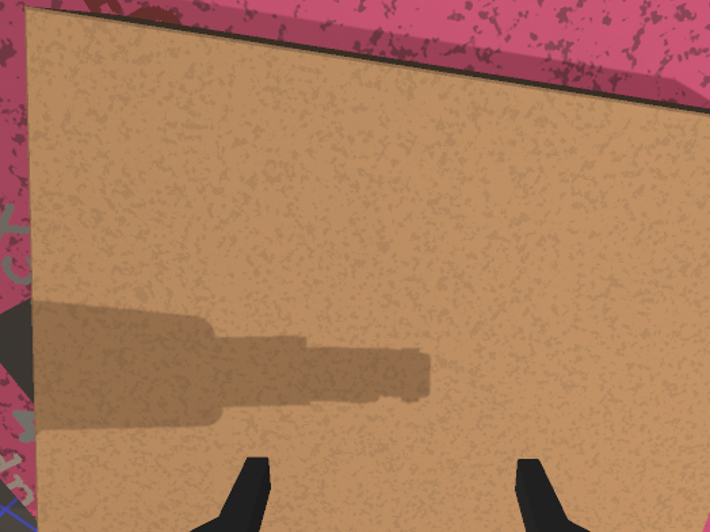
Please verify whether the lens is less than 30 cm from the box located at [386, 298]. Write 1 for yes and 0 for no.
1

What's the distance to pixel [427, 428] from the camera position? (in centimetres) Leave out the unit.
21.0

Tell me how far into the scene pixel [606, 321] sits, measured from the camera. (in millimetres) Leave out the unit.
196

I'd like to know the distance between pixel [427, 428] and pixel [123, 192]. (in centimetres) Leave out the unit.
12.0

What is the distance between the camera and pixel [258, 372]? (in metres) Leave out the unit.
0.203

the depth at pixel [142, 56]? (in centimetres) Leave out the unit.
17.0

